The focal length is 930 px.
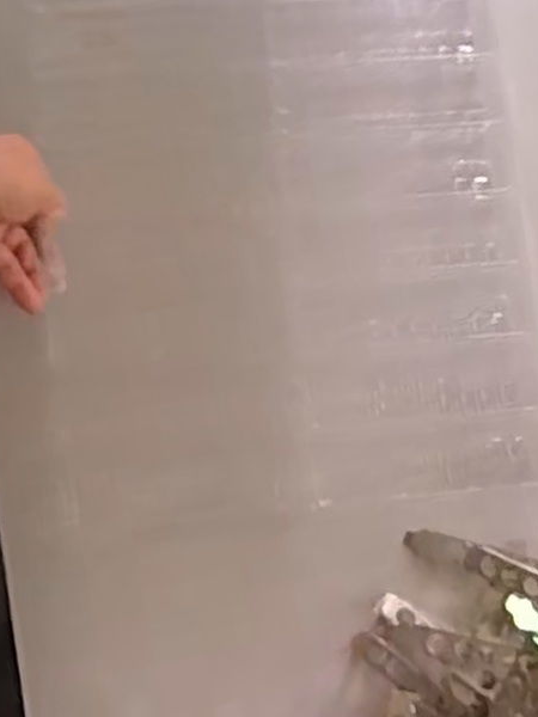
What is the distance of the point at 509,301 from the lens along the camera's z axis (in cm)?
65.7

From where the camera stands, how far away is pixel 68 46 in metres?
0.68

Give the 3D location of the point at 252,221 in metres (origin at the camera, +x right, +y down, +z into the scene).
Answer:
(-0.011, -0.094, 0.660)

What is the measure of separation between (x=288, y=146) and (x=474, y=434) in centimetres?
24.0

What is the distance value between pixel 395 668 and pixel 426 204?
32.3 centimetres

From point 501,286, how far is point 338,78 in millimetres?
190

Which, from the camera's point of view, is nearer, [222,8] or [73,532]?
[73,532]

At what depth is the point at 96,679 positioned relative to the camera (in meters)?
0.61

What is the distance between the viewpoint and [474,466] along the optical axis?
2.079ft

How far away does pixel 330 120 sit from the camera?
67.9 cm

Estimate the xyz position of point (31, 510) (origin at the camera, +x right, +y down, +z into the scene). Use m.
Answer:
(-0.159, 0.103, 0.624)

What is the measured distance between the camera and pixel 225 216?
65.7cm

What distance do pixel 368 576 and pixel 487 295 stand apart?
0.698 feet

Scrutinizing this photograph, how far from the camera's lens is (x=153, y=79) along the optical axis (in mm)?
679

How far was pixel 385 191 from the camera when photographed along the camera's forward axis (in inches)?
26.43

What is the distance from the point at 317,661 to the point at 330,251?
282 millimetres

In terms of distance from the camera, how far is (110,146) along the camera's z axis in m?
0.66

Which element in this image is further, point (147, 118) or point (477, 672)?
point (147, 118)

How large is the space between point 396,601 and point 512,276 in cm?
24.1

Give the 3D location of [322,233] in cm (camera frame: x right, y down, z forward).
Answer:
(3.8, -8.7, 66.4)
